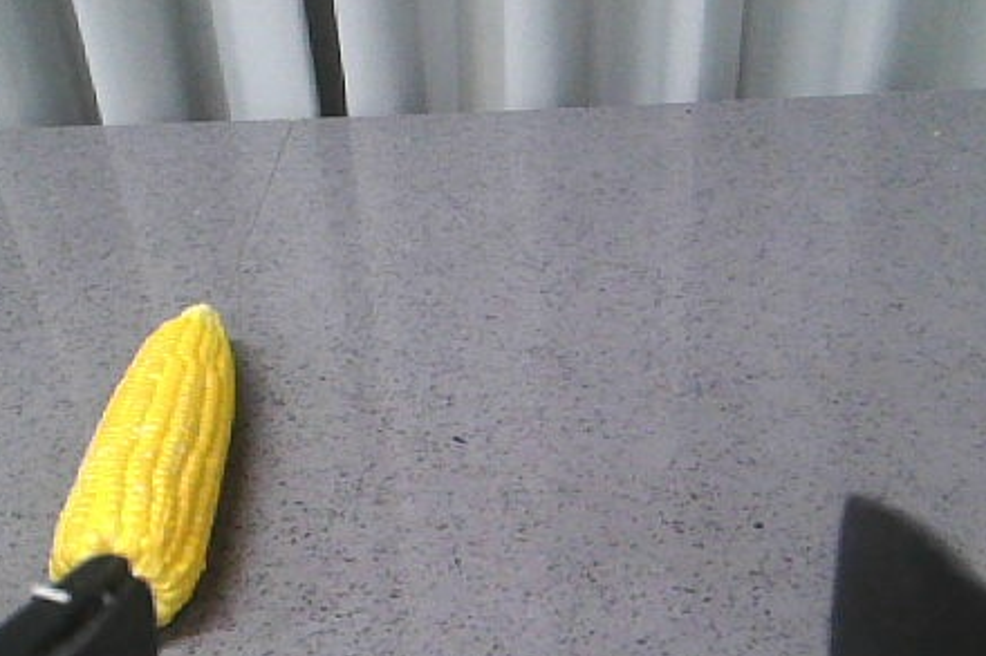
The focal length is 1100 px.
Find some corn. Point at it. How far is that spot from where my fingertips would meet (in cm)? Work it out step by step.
Where the fingertips would meet: at (507, 625), depth: about 11.7 cm
Corn: at (140, 504), depth: about 36.7 cm
Ahead = object depth - fingertip depth = 36.7 - 11.7 = 25.0 cm
Right of the fingertips: about -11.6 cm
Down from the fingertips: about 2.8 cm
Distance = sqrt(ahead^2 + right^2 + down^2) = sqrt(25.0^2 + (-11.6)^2 + 2.8^2) = 27.7 cm
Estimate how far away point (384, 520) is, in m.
0.424
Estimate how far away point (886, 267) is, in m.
0.568
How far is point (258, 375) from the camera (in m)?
0.511
